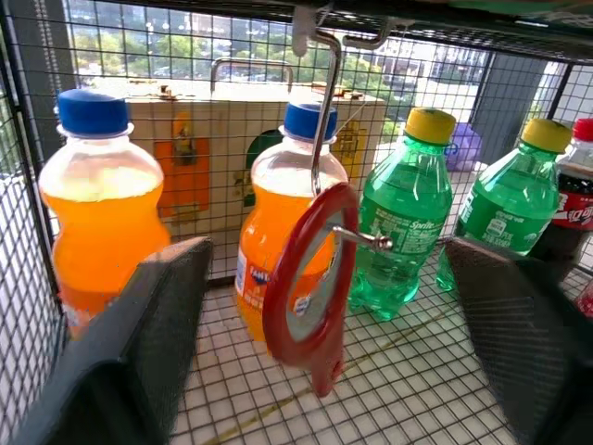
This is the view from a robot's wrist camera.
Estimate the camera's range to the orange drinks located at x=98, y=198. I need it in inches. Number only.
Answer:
6.6
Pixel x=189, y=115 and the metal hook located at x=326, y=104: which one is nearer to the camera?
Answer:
metal hook located at x=326, y=104
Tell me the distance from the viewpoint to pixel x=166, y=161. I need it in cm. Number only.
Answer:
32.2
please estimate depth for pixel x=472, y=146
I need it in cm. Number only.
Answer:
64.5
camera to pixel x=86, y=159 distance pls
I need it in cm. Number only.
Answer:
17.0
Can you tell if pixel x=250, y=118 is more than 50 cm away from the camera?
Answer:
no
